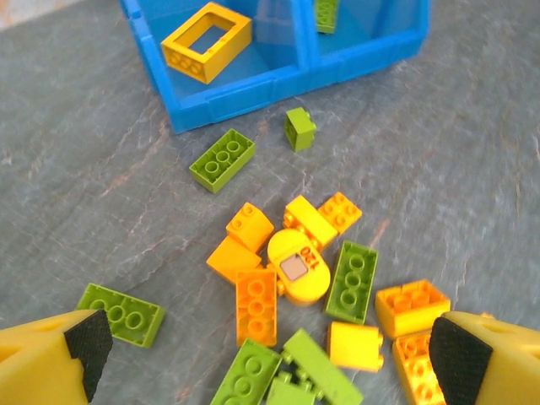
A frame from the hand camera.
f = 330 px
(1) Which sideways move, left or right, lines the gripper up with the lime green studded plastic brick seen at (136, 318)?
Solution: Left
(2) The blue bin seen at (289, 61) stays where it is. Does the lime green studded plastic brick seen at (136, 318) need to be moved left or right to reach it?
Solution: Right
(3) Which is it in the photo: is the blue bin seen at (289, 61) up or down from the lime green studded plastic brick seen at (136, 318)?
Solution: Up
